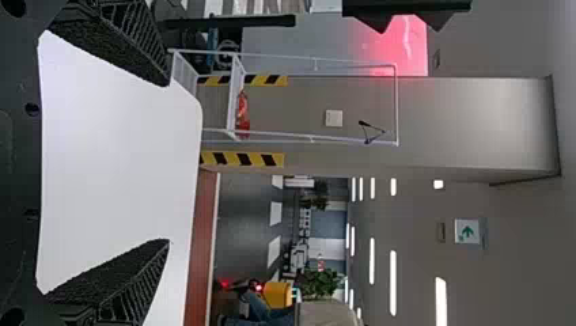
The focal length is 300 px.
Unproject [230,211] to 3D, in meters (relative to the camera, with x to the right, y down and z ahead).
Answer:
(-0.736, 0.630, 3.748)

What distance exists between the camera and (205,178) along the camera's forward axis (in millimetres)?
2862

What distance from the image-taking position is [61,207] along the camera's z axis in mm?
312

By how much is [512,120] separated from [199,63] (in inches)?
94.58

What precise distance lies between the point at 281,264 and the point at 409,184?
5023 mm

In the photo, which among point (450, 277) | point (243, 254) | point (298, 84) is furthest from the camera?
point (243, 254)

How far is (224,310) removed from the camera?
3.644m

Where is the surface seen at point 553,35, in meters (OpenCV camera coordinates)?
(1.904, -0.903, 2.094)

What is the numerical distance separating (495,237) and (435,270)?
151.4cm

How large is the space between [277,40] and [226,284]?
2.930 m

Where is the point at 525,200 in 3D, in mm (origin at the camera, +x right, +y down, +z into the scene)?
(1865, 304, 2292)

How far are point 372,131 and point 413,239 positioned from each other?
3.520 meters

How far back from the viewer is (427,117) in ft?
6.953

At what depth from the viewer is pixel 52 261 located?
0.300 m

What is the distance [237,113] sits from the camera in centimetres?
204.9

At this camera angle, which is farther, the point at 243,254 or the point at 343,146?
the point at 243,254

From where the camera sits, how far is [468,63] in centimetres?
331.9

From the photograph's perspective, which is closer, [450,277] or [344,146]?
[344,146]

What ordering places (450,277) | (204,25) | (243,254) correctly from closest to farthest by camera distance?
(204,25) → (450,277) → (243,254)

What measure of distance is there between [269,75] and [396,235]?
193.48 inches

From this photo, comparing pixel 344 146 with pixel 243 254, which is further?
pixel 243 254

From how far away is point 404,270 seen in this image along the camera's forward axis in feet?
17.559

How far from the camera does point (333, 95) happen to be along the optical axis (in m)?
2.225
